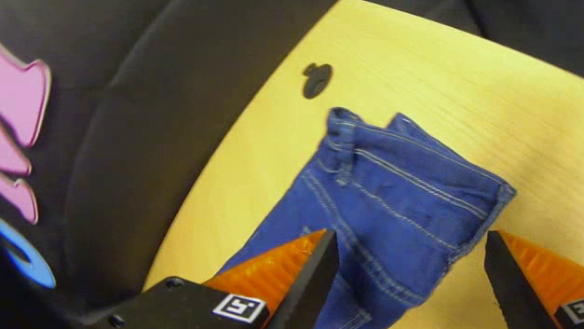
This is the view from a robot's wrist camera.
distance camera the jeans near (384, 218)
21.6 cm
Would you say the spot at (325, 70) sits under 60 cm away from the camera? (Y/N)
Y
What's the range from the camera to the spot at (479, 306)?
13.9 cm
